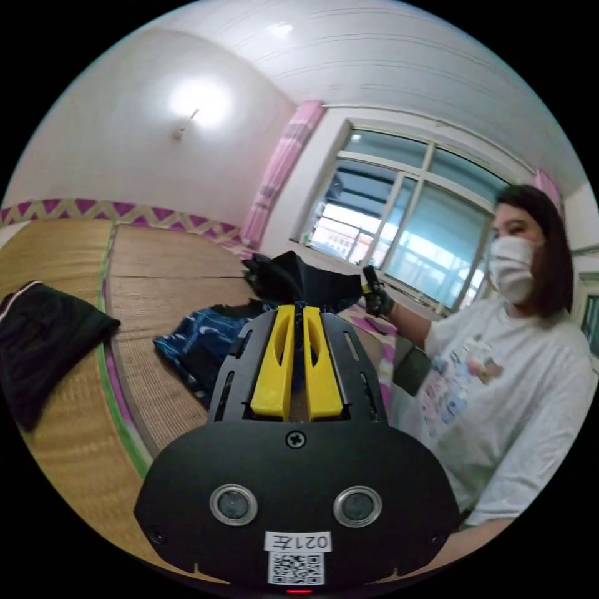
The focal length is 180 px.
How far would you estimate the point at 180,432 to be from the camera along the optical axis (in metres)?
0.177

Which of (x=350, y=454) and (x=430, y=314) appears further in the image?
(x=430, y=314)

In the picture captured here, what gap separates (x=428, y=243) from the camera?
125.3 centimetres

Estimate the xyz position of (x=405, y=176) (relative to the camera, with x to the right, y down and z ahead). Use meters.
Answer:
(0.980, -1.202, 1.227)

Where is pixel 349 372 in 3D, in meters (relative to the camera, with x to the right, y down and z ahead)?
(0.021, 0.031, 0.075)

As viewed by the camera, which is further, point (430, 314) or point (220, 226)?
point (220, 226)

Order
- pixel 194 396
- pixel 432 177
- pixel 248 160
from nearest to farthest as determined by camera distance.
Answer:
pixel 194 396 → pixel 432 177 → pixel 248 160

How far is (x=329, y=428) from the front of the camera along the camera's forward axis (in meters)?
0.049

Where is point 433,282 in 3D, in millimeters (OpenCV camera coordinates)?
(1154, -190, 1293)

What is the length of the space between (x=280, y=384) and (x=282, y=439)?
0.087 ft

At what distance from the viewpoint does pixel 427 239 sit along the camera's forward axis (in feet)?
4.109

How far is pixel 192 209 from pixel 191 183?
258 millimetres

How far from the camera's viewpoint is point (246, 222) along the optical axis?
5.891 ft

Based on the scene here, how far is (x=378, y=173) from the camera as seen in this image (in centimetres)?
138.4

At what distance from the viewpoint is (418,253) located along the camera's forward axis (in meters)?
1.312

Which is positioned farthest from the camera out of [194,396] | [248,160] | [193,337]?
[248,160]

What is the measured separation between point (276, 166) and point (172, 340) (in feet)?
6.551

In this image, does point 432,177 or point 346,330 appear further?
point 432,177

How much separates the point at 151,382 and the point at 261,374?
29.2 cm

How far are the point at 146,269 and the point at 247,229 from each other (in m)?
1.456

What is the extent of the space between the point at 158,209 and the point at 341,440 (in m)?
1.924

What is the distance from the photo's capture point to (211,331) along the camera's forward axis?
398 mm

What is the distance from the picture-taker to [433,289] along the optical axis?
1.299 m
